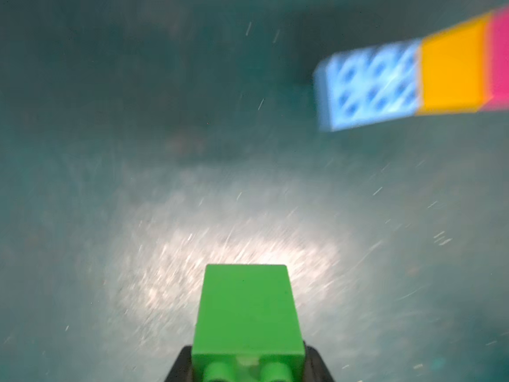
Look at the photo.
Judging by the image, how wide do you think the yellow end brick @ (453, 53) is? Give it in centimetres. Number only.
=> 3.2
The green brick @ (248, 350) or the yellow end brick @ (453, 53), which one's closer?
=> green brick
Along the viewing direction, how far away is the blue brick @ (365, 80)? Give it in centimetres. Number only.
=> 15.1
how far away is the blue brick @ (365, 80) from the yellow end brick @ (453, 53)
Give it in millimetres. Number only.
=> 37
